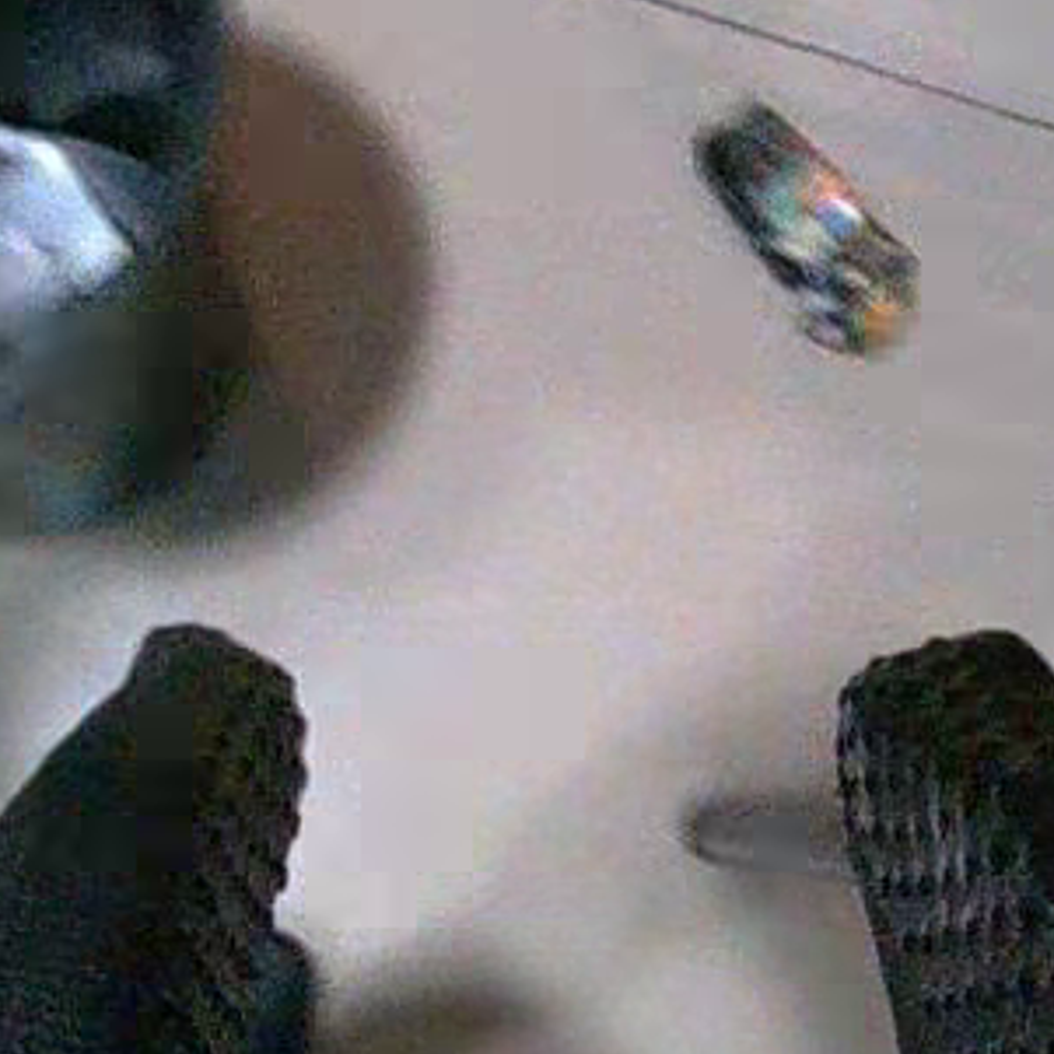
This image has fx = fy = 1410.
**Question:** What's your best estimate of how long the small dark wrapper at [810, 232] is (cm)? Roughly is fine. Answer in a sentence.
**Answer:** The span of the small dark wrapper at [810, 232] along its longest direction is 13 cm.

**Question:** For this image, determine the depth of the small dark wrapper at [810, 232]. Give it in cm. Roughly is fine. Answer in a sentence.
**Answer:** The small dark wrapper at [810, 232] sits 65 cm from the camera.

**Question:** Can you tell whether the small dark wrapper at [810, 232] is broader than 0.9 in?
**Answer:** Yes

